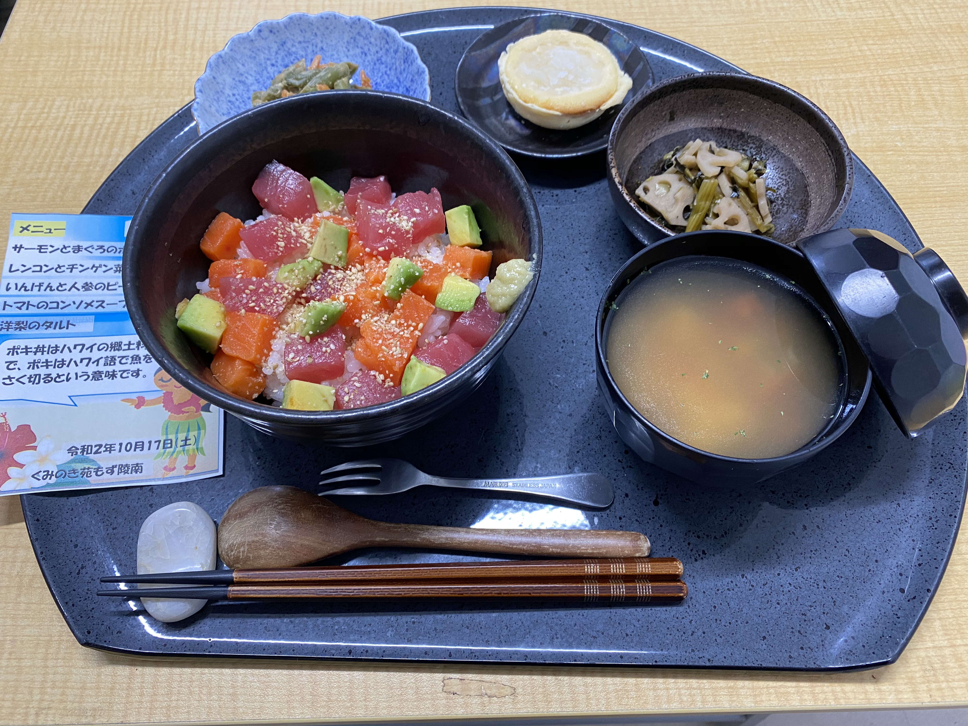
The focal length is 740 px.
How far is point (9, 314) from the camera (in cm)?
32.5
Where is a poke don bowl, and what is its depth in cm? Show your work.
Location: (335, 265)
Opposite edges: (126, 294), (538, 236)
Size in the image = sqrt((538 - 126)^2 + (294 - 236)^2) = 416 px
Physical size ≈ 16.2 cm
Distance from the camera = focal length * physical size / size in the image = 740 * 16.2 / 416 = 28.8 cm
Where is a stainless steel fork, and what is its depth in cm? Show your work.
Location: (412, 476)
Opposite edges: (319, 473), (613, 494)
Size in the image = sqrt((613 - 319)^2 + (494 - 473)^2) = 295 px
Physical size ≈ 11.6 cm
Distance from the camera = focal length * physical size / size in the image = 740 * 11.6 / 295 = 29.1 cm
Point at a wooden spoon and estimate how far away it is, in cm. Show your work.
Location: (347, 530)
Opposite edges: (219, 525), (649, 545)
Size in the image = sqrt((649 - 219)^2 + (545 - 525)^2) = 430 px
Physical size ≈ 16.3 cm
Distance from the camera = focal length * physical size / size in the image = 740 * 16.3 / 430 = 28.1 cm
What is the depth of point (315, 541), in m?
0.28
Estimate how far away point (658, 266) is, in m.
0.30
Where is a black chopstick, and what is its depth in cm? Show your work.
Location: (427, 592)
Opposite edges: (98, 592), (683, 588)
Size in the image = sqrt((683 - 98)^2 + (592 - 588)^2) = 585 px
Physical size ≈ 21.2 cm
Distance from the camera = focal length * physical size / size in the image = 740 * 21.2 / 585 = 26.8 cm
